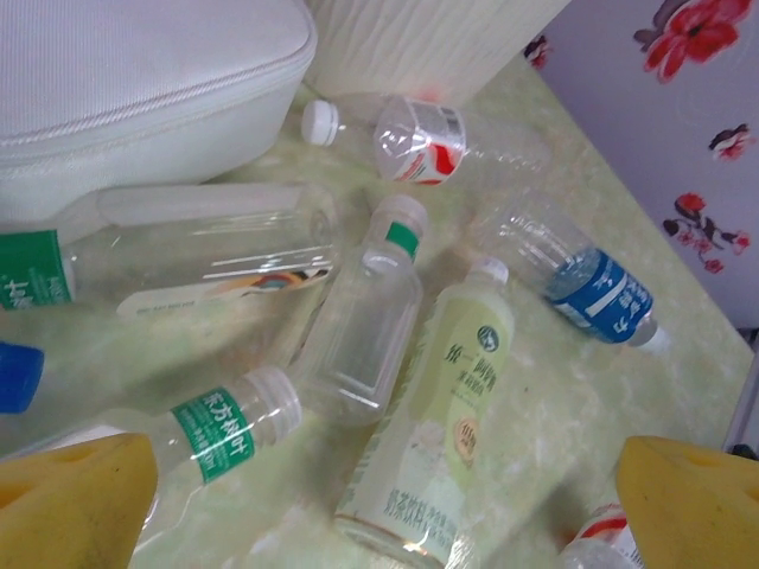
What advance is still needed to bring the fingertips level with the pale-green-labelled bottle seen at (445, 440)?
11.7 centimeters
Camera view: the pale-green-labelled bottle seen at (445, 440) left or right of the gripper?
Right
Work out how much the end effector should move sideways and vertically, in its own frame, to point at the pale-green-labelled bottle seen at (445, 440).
3.4 centimeters to the right, then 13.2 centimeters down
